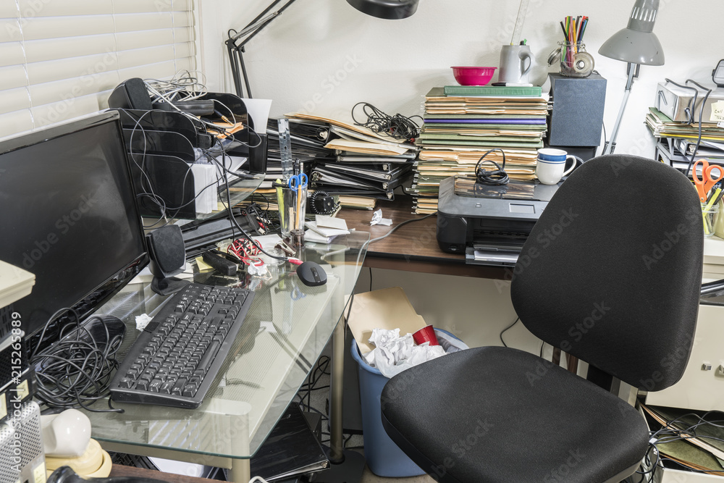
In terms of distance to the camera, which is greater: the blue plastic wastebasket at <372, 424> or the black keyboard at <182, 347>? the blue plastic wastebasket
